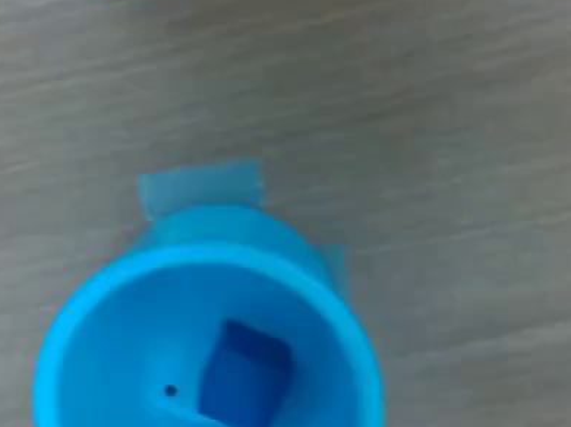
Looking at this image, is the blue cube at [248, 376] narrow enough for a gripper whose fingers open to 7 cm? True or false?
=> True
To get to the blue cube at [248, 376] in this view, which way must the blue cup at [126, 351] slide, left or right?
=> Right
